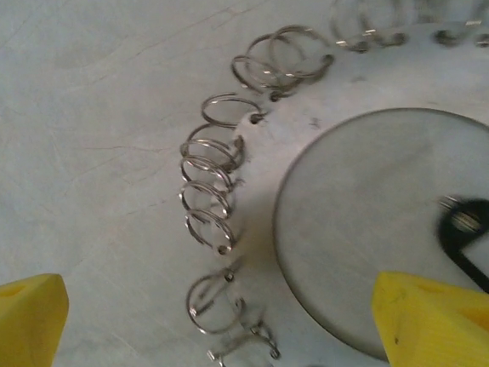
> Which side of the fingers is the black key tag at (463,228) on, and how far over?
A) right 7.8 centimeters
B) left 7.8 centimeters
A
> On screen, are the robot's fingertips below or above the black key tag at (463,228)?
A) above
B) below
B
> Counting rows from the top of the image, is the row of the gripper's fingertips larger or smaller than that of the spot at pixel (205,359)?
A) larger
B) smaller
B
